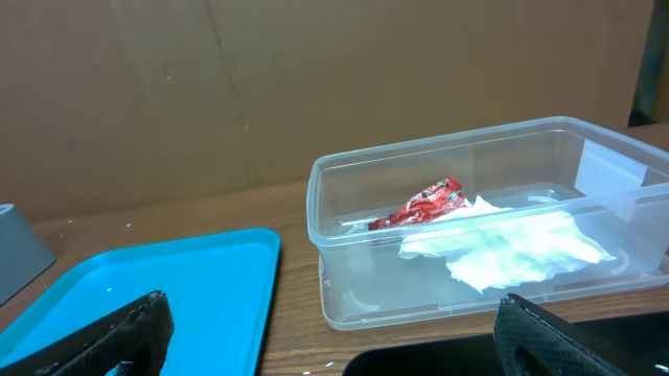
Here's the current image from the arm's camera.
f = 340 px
Query: Between the spot at [486, 61] and the spot at [140, 272], which is further from where the shot was taken? Answer in a sentence.
Result: Out of the spot at [140, 272] and the spot at [486, 61], the one further from the camera is the spot at [486, 61].
Query: What's the distance to the spot at [336, 331] from the camera position in cm? Answer in a sentence.
Result: The spot at [336, 331] sits 31.4 centimetres from the camera.
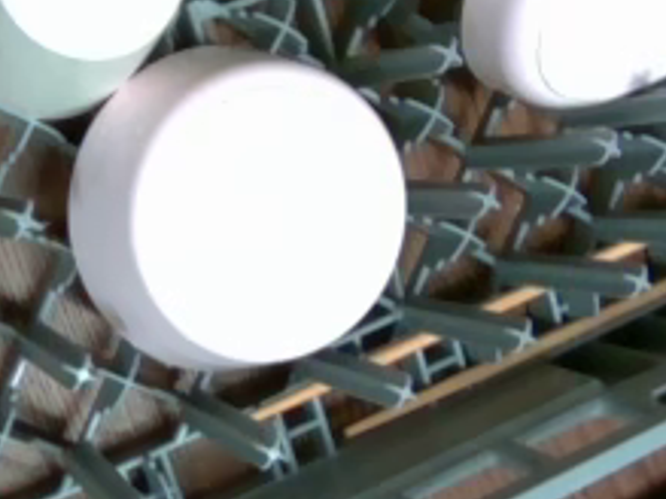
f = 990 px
Query: Between the spot at [284, 476] and the spot at [226, 95], which is further from where the shot was taken? Answer in a sentence.
Result: Out of the spot at [226, 95] and the spot at [284, 476], the one further from the camera is the spot at [284, 476].
Query: What's the distance to the spot at [497, 460] from the camera position in cm? Answer in a sentence.
Result: The spot at [497, 460] sits 40.2 centimetres from the camera.
